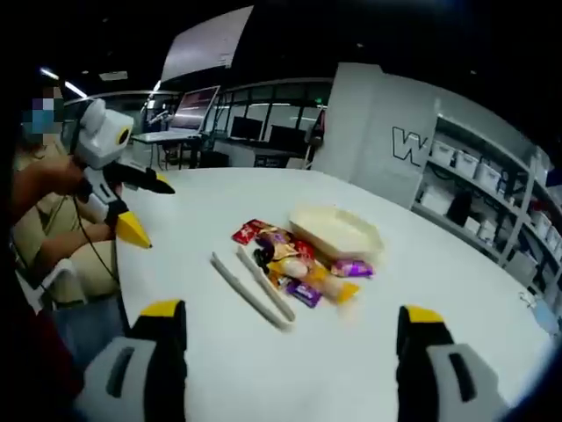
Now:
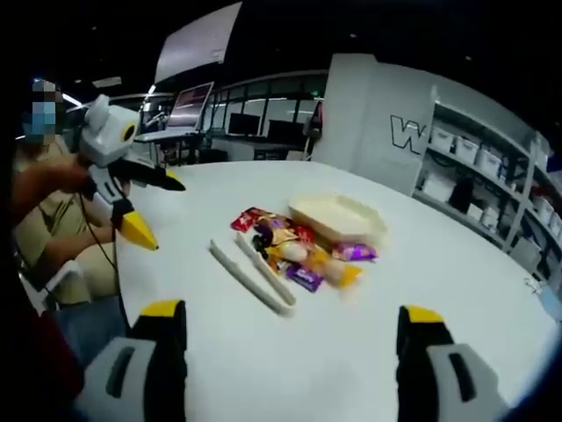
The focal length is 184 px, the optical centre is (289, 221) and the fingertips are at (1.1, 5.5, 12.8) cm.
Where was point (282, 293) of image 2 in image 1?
[282, 309]
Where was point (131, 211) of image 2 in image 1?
[125, 211]
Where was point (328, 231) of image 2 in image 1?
[328, 247]
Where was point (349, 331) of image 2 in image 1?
[345, 345]
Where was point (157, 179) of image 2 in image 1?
[148, 183]
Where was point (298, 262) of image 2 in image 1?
[298, 278]
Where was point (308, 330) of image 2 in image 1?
[306, 344]
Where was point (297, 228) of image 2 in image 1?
[297, 242]
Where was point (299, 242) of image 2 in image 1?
[300, 258]
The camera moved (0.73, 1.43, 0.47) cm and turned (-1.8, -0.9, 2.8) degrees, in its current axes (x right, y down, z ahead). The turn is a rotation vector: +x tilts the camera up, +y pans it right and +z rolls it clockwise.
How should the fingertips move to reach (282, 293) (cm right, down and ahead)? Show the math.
Match in image 1: (282, 309)
Lens distortion: small
Without the rotation = (282, 309) rotated by (1.8, 0.9, -2.8) degrees = (289, 302)
Disparity in y = 302 - 293 = 9 px, too small to triangulate
Depth ≈ 19.2 cm
Right of the camera ≈ -0.8 cm
Down from the camera ≈ 7.9 cm
Offset = (right, down, depth) - fingertips = (-0.8, 7.9, 19.2) - (1.1, 5.5, 12.8) = (-1.9, 2.4, 6.4) cm
Would closing now pinch that exact spot? no
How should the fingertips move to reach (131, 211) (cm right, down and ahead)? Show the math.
Match in image 1: (125, 211)
Lens distortion: too large to triangulate
Depth ≈ 13.9 cm
Right of the camera ≈ -16.5 cm
Down from the camera ≈ -1.1 cm
Offset = (right, down, depth) - fingertips = (-16.5, -1.1, 13.9) - (1.1, 5.5, 12.8) = (-17.6, -6.6, 1.1) cm
Would closing now pinch that exact spot? no
